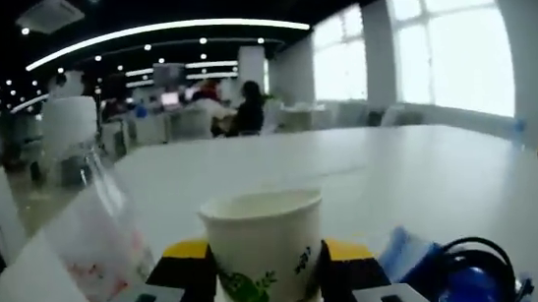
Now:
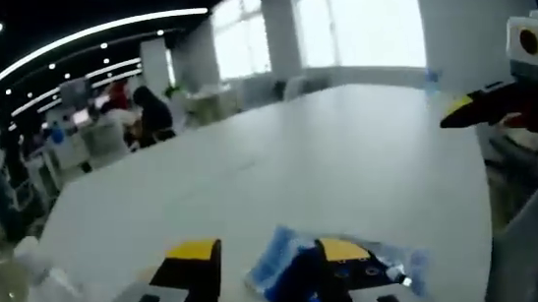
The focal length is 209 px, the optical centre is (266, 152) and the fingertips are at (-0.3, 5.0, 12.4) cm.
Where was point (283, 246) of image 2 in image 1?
[402, 246]
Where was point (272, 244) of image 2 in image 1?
[393, 242]
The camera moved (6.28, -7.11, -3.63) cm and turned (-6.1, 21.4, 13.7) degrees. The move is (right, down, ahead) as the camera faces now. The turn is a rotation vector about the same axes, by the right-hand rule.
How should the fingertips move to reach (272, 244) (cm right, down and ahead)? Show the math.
Match in image 1: (393, 242)
Lens distortion: noticeable, but triangulation still works here
Corrected for the turn = (393, 242) rotated by (6.1, -21.4, -13.7) degrees = (312, 188)
Shift in y = 188 - 244 = -56 px
Pixels from centre = 188 - 152 = 36 px
Depth = (focal length · move down - pixels from centre · move ahead) / shift = (209 · (-7.11) - 36 · (-3.63)) / (-56) = (-1485.99 - (-130.68)) / (-56) = -1355.31 / (-56) = 24.2 cm
Right of the camera ≈ 0.9 cm
Down from the camera ≈ 11.4 cm
From the fingertips = (right, down, depth) - fingertips = (0.9, 11.4, 24.2) - (-0.3, 5.0, 12.4) = (1.2, 6.4, 11.8) cm
Between the fingers? no
